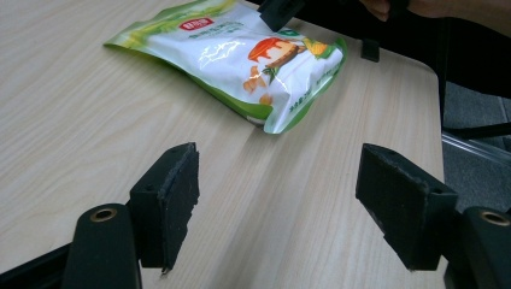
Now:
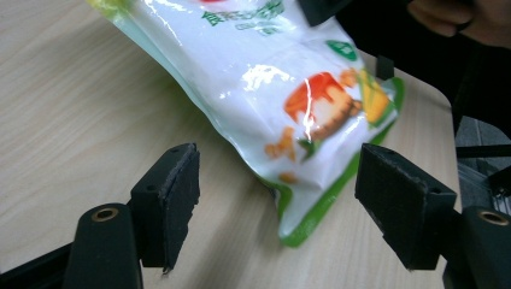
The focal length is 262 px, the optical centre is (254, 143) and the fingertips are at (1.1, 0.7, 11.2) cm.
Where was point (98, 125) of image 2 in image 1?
[114, 118]
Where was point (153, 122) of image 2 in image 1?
[159, 112]
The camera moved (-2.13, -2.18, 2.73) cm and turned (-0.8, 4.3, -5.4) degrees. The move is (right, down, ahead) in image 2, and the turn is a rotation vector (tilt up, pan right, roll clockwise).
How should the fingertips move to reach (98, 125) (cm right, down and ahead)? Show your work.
Same point in image 1: (114, 118)
Lens distortion: small
With the camera's turn undone = (114, 118) rotated by (0.8, -4.3, 5.4) degrees = (91, 98)
Disparity in y = 98 - 125 = -27 px
Pixels from centre = 98 - 143 = -45 px
Depth = (focal length * move down - pixels from centre * move ahead) / disparity = (262 * (-2.18) - (-45) * 2.73) / (-27) = (-571.16 - (-122.85)) / (-27) = -448.31 / (-27) = 16.6 cm
Right of the camera = (x - centre x) * depth / focal length = (98 - 254) * 16.6 / 262 = -9.9 cm
Down from the camera = (y - centre y) * depth / focal length = (125 - 143) * 16.6 / 262 = -1.1 cm
From the fingertips = (right, down, depth) - fingertips = (-9.9, -1.1, 16.6) - (1.1, 0.7, 11.2) = (-11.0, -1.8, 5.4) cm
Would closing now pinch that exact spot? no
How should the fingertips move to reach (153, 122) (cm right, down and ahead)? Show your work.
Same point in image 1: (159, 112)
Lens distortion: small
With the camera's turn undone = (159, 112) rotated by (0.8, -4.3, 5.4) degrees = (140, 97)
Disparity in y = 97 - 122 = -25 px
Pixels from centre = 97 - 143 = -46 px
Depth = (focal length * move down - pixels from centre * move ahead) / disparity = (262 * (-2.18) - (-46) * 2.73) / (-25) = (-571.16 - (-125.58)) / (-25) = -445.58 / (-25) = 17.8 cm
Right of the camera = (x - centre x) * depth / focal length = (153 - 254) * 17.8 / 262 = -6.9 cm
Down from the camera = (y - centre y) * depth / focal length = (122 - 143) * 17.8 / 262 = -1.4 cm
From the fingertips = (right, down, depth) - fingertips = (-6.9, -1.4, 17.8) - (1.1, 0.7, 11.2) = (-8.0, -2.1, 6.6) cm
Would closing now pinch that exact spot? no
